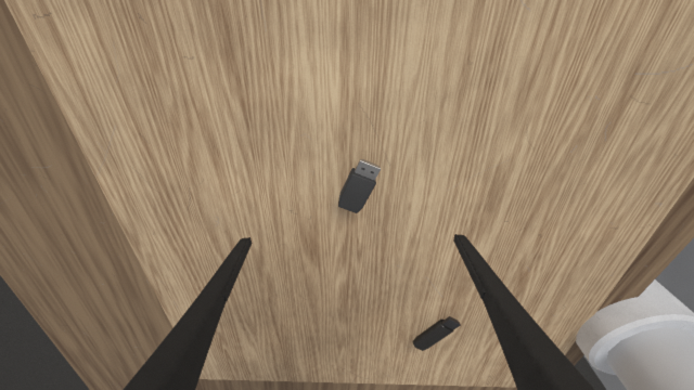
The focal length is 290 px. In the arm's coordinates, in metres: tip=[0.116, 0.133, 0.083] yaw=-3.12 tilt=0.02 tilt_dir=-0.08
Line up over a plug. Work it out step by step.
Plug: at (358, 186)
Spot straight below the gripper: (352, 202)
Error right in the picture ≈ 0.004 m
Error up in the picture ≈ 0.011 m
Picture right, in the arm's axes = (cos(yaw), sin(yaw)) = (cos(-3.12), sin(-3.12)) = (-1.000, -0.022)
Picture up, in the arm's axes = (-sin(yaw), cos(yaw)) = (0.022, -1.000)
Move = error right × picture right + error up × picture up = 0.004 × (-1.000, -0.022) + 0.011 × (0.022, -1.000) = (-0.004, -0.011) m
Target = tip + move = (0.116, 0.133) + (-0.004, -0.011) = (0.112, 0.122) m
Distance to move = √((-0.004)² + (-0.011)²) = 0.012 m
Lined up before moving (within 0.02 m)? 0.012 < 0.02, so yes
